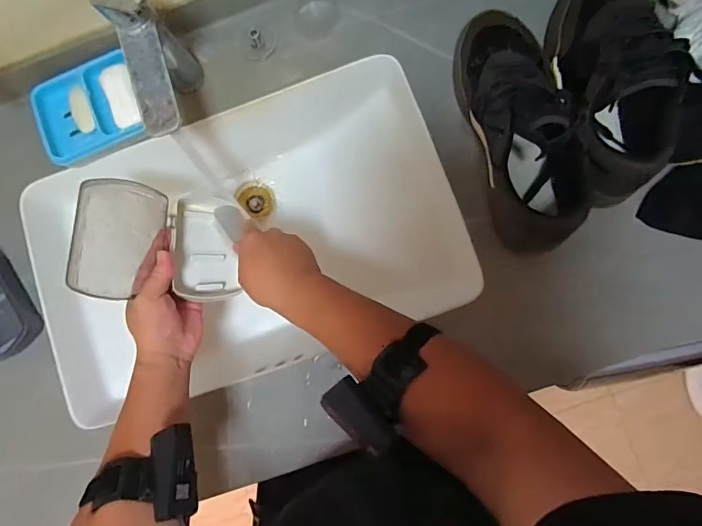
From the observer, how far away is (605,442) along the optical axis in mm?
1657

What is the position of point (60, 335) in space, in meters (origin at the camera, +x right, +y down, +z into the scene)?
(-0.389, 0.096, 0.562)

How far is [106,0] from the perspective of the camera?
0.418 metres

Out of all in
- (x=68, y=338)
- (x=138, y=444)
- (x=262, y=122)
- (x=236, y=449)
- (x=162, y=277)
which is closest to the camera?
(x=138, y=444)

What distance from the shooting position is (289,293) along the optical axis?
1.405 feet

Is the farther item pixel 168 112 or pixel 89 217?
pixel 89 217

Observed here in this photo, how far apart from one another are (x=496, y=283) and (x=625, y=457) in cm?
161.7

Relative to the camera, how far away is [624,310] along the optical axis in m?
0.561

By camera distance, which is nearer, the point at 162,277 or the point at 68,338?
the point at 162,277

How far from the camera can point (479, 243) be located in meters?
0.510

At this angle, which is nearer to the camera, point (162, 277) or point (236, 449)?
point (162, 277)

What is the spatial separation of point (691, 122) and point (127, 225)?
0.678 metres

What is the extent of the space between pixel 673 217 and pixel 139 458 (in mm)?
645

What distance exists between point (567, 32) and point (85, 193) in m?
0.590

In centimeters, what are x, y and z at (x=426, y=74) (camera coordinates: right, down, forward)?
(9.9, -24.8, 55.0)

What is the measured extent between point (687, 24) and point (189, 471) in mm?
725

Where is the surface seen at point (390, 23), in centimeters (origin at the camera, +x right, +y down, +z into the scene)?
(5.2, -32.1, 55.7)

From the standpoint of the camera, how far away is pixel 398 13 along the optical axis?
1.848 feet

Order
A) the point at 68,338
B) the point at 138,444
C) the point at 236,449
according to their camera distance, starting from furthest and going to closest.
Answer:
1. the point at 68,338
2. the point at 236,449
3. the point at 138,444

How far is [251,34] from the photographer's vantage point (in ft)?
1.786

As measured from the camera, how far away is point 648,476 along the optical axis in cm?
159.5

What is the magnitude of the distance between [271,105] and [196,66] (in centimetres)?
13.6

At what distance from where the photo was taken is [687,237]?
52.1cm
